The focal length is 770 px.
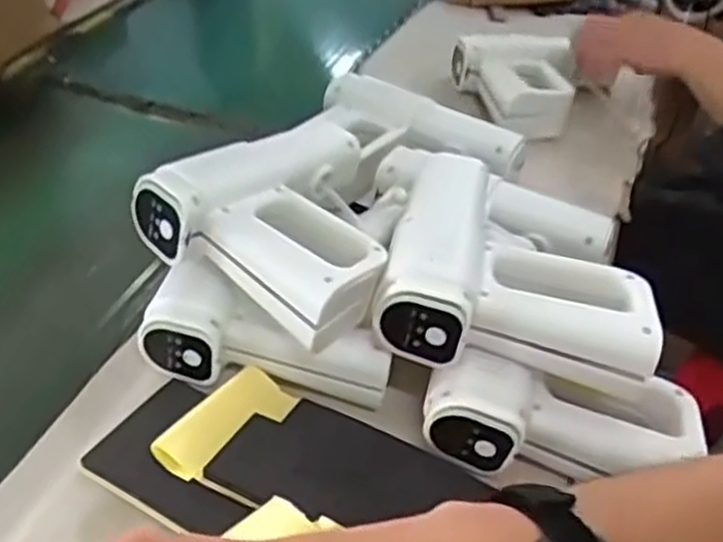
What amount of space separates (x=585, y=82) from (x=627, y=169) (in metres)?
0.142

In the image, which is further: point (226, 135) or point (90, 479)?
point (226, 135)

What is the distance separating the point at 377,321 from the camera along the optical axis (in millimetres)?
519

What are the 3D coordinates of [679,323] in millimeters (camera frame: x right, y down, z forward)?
(413, 68, 1021)

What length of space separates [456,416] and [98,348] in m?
0.553

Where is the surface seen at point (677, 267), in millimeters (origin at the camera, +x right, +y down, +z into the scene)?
(388, -4, 964)

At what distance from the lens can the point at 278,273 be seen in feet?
1.670

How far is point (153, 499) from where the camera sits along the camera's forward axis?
476mm

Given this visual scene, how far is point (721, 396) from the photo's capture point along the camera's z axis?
1073mm

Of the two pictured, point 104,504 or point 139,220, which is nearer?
point 104,504

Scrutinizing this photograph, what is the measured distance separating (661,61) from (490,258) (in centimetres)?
43.4

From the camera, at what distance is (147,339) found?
21.51 inches

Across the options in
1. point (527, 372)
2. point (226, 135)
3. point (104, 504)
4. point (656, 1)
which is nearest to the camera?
point (104, 504)

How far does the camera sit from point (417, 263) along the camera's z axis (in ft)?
1.659

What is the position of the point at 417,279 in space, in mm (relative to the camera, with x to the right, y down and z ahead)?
(36, 5, 498)

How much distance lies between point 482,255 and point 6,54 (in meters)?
0.624

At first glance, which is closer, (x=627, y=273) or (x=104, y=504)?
(x=104, y=504)

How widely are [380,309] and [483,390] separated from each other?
3.44 inches

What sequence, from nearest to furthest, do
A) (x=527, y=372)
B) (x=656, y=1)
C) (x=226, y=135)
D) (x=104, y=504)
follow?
(x=104, y=504), (x=527, y=372), (x=226, y=135), (x=656, y=1)

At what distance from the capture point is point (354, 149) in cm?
66.9

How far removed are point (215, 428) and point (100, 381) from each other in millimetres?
120

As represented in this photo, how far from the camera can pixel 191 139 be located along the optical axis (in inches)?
33.08

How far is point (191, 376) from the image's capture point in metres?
0.553
